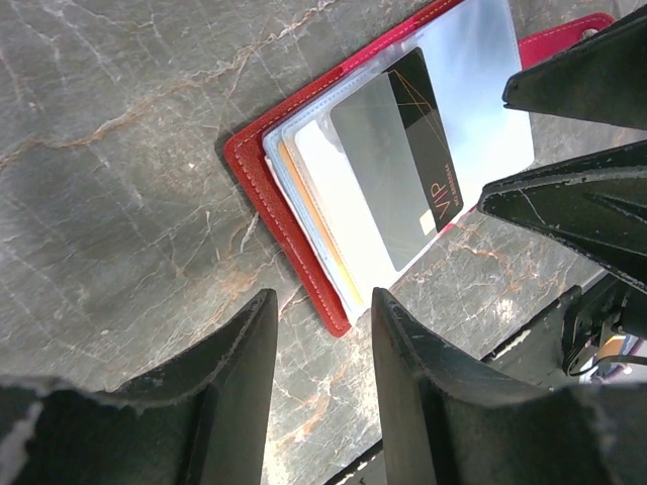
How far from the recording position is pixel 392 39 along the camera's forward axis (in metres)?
0.181

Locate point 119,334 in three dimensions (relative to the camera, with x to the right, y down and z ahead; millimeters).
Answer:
(-70, 32, 149)

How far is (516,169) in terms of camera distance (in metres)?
0.242

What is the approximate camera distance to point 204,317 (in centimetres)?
16.7

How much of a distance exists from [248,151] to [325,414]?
0.457 ft

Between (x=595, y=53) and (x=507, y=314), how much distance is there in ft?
0.626

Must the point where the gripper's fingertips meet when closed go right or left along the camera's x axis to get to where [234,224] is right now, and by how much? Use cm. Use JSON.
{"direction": "left", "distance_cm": 3.3}

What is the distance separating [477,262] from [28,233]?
0.227 m

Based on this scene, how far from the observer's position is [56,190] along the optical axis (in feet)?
0.417

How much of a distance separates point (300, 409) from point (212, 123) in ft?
0.452

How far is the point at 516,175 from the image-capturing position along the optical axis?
0.149 m

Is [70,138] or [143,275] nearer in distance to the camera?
[70,138]

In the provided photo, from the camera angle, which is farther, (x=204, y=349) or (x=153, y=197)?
(x=153, y=197)

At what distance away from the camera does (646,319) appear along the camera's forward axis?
1.247 ft

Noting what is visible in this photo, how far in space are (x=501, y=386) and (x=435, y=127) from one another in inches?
5.95

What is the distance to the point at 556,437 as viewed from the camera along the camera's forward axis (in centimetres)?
3.5

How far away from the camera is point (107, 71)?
0.417 ft

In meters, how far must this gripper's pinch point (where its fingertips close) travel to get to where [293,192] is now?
0.041

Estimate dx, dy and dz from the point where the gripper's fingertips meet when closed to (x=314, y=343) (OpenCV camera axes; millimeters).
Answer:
(-4, 28, 54)

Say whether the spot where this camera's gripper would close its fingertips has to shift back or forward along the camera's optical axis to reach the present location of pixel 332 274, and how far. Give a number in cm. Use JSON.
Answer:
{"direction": "forward", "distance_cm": 3.6}

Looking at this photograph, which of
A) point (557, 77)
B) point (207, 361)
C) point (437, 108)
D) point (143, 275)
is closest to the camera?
point (207, 361)

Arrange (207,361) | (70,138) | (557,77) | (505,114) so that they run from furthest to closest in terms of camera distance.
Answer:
1. (505,114)
2. (557,77)
3. (70,138)
4. (207,361)

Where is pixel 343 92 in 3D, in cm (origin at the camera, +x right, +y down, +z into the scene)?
(0.7, -5.7, 16.5)

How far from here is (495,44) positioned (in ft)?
0.673

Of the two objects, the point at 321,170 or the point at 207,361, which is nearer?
the point at 207,361

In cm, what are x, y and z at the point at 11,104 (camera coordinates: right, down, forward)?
(-8.3, -3.7, 11.6)
